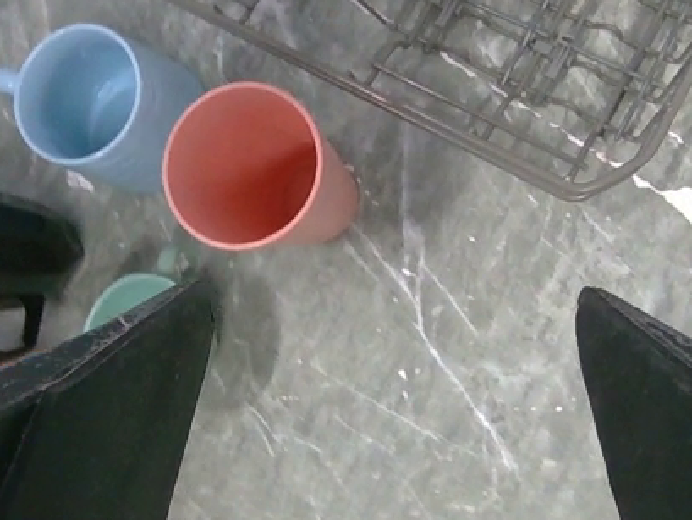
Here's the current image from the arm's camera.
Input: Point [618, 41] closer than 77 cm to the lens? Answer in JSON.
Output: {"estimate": true}
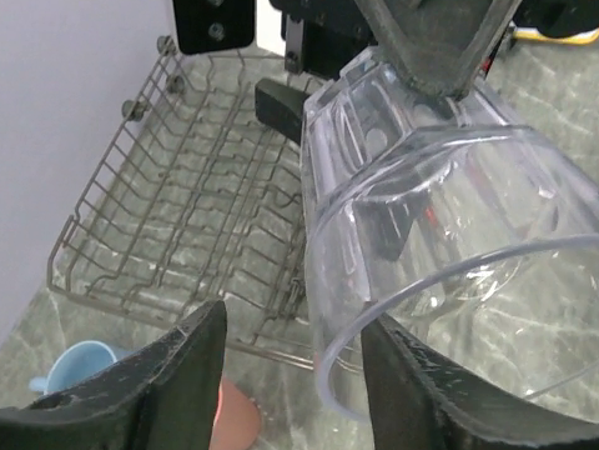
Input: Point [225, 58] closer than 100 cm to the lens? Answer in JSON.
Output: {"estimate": true}
